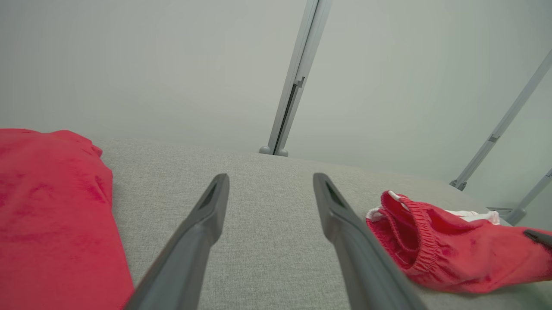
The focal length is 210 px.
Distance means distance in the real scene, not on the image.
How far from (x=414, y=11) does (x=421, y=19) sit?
3.8 cm

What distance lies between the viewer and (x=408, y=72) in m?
0.73

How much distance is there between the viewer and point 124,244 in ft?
0.60

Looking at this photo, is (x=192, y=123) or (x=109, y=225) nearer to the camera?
(x=109, y=225)

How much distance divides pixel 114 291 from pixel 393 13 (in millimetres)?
864

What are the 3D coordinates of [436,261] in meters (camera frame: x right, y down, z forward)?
(0.164, 0.103, 0.211)

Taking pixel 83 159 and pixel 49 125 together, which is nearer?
pixel 83 159

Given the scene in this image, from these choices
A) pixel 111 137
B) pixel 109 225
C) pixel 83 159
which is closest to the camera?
pixel 109 225

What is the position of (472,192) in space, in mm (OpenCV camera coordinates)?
(1089, 170, 1135)

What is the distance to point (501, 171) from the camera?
1099 mm

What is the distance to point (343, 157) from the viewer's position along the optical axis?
0.87 m

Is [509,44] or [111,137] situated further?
[509,44]

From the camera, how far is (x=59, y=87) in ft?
1.80

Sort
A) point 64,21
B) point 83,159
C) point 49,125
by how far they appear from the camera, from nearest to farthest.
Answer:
point 83,159
point 64,21
point 49,125

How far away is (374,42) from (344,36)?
0.10 m

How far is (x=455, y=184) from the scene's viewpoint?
3.536ft

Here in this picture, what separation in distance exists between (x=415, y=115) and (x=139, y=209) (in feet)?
3.13

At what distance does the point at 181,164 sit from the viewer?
1.056 feet

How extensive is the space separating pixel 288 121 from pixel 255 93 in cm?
15.1

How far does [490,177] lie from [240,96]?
4.534 ft

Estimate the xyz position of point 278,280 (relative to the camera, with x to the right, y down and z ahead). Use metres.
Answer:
(0.002, 0.110, 0.193)

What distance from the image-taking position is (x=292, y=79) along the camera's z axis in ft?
2.22

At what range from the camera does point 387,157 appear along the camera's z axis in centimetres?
91.4
